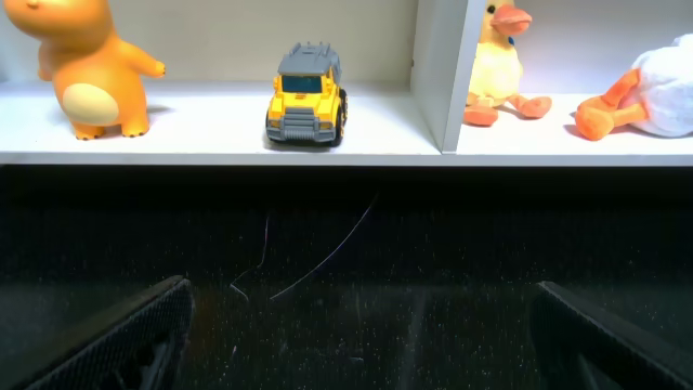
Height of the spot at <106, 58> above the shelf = 0.069 m.
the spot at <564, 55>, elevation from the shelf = 0.042 m.
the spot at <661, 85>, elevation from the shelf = 0.047 m.
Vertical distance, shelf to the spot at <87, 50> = 0.076 m.
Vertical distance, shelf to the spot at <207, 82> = 0.000 m.
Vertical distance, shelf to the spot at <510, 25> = 0.083 m.
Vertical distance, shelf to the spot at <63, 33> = 0.090 m.
